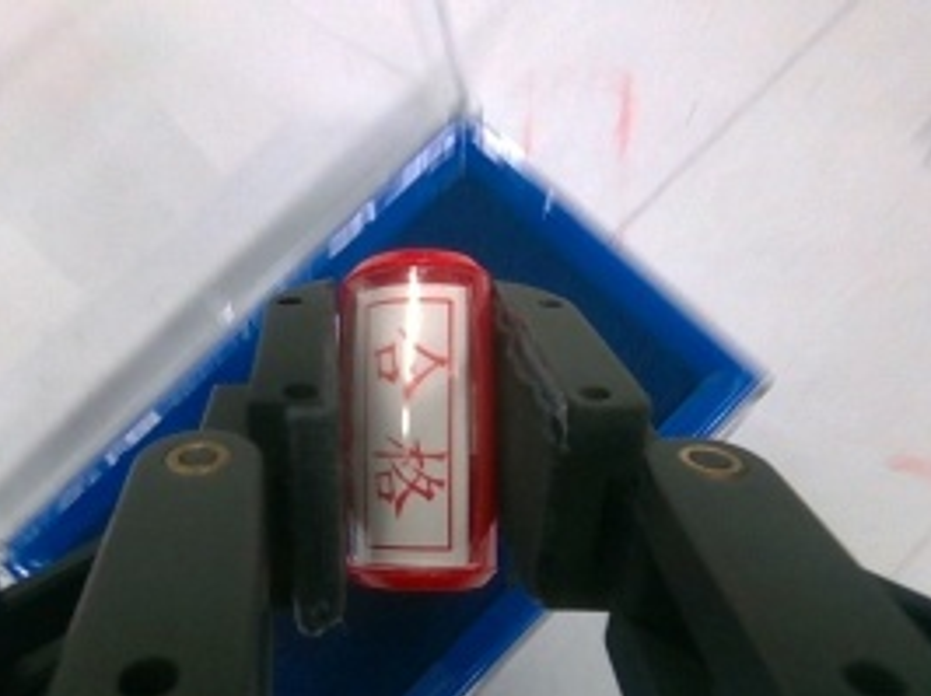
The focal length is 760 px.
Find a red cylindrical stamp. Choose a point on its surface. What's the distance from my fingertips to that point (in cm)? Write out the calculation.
Where the fingertips would meet: pixel (394, 387), depth ≈ 10.8 cm
Red cylindrical stamp: pixel (418, 292), depth ≈ 9.8 cm
Forward = object depth - fingertip depth = 9.8 - 10.8 = -1.0 cm
Right of the fingertips ≈ 0.3 cm
Down from the fingertips ≈ -1.2 cm
Straight-line distance = √(forward² + right² + down²) = √((-1.0)² + 0.3² + (-1.2)²) = 1.6 cm
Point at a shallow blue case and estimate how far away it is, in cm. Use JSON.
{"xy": [372, 680], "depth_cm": 14.4}
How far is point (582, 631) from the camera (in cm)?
15.8
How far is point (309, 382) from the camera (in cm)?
8.8
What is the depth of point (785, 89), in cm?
17.7
